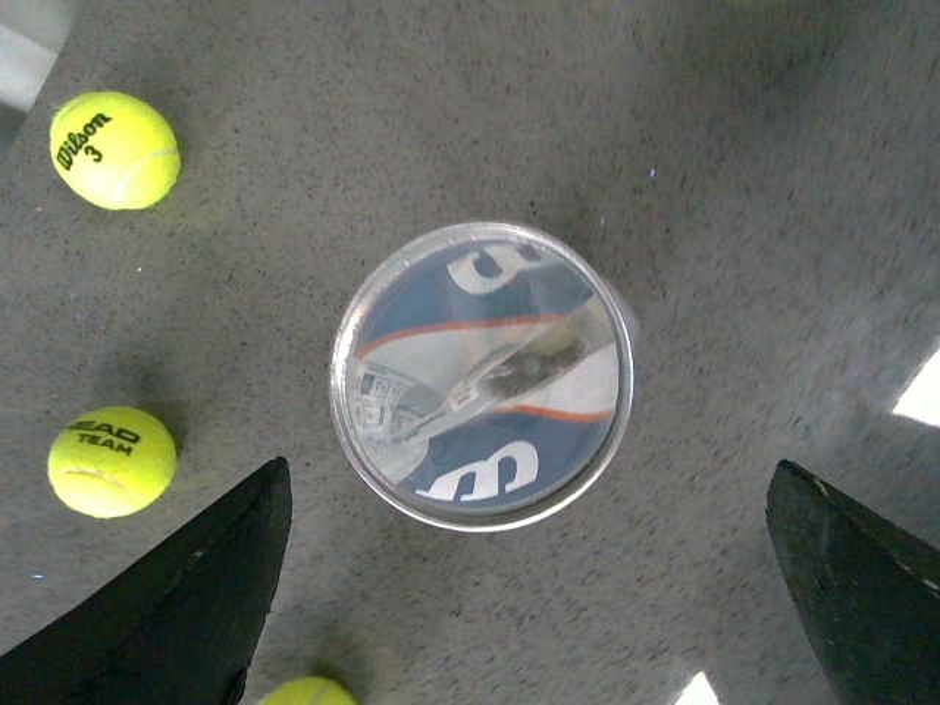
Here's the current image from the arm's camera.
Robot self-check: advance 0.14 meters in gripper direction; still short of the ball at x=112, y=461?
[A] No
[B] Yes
B
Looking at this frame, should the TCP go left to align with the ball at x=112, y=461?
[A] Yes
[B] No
A
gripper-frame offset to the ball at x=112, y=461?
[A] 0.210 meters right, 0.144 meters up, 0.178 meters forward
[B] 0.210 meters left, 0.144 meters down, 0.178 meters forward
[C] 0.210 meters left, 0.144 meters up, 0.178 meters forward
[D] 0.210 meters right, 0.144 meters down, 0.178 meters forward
B
